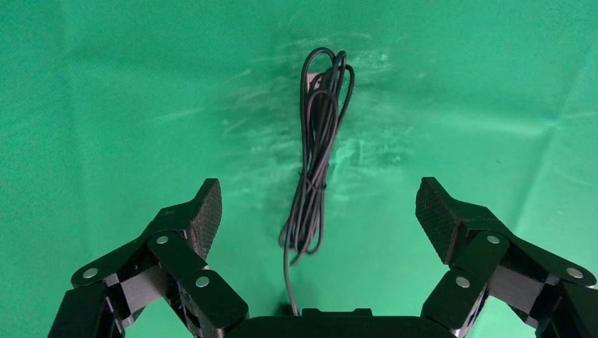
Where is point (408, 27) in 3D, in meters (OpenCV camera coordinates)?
(0.070, -0.095, 0.200)

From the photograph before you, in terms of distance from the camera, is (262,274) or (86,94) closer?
(86,94)

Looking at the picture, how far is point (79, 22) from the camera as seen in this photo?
0.178 metres

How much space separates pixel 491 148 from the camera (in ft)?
0.763

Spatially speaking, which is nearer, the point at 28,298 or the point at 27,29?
the point at 27,29

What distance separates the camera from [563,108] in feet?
0.750

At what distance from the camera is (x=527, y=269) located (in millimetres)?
95

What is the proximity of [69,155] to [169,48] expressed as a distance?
0.098m

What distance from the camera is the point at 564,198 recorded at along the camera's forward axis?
0.830 feet

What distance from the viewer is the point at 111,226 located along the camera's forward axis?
8.63 inches

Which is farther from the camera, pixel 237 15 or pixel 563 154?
pixel 563 154

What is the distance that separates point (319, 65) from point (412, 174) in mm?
107

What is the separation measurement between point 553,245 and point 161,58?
344mm

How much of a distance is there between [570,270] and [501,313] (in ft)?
0.811

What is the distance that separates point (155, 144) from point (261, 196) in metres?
0.080

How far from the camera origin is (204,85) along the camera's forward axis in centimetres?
19.8

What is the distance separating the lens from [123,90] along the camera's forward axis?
0.633 feet

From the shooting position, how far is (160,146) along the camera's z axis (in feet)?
0.677

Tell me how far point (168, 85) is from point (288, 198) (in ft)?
0.364

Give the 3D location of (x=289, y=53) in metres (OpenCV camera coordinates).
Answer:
(-0.007, -0.076, 0.198)

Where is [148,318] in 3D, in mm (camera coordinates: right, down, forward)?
(-122, 117, 244)
